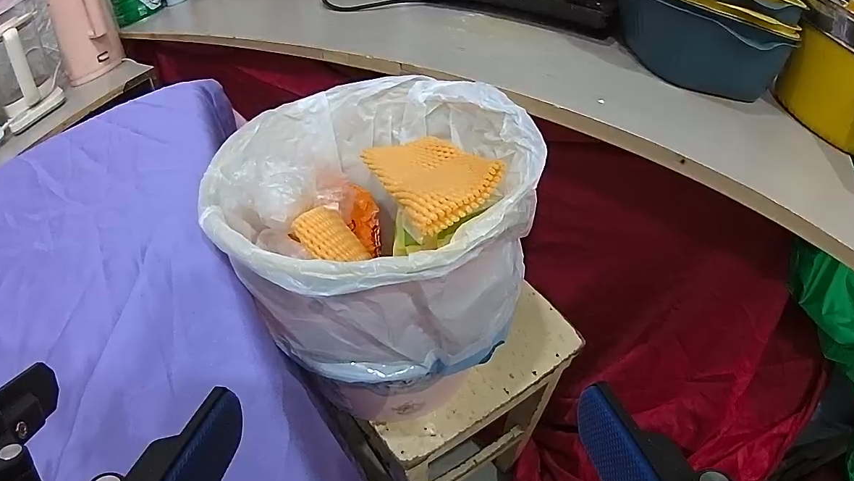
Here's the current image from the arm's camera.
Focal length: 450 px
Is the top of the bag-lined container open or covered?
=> The top of the container is open.
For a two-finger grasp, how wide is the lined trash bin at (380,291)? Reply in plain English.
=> About 20.3 centimetres, judging by the image.
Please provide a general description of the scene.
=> A bin lined with a white plastic bag stands on a worn, cream-coloured stool and contains orange foam netting and crumpled wrappers. A purple cloth covers a surface on the left, while a grey counter with various containers runs along the back above dark red fabric. Parts of a black and blue gripper are visible along the bottom edge.
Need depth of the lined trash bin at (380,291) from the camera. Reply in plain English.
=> The depth is 26.2 centimetres.
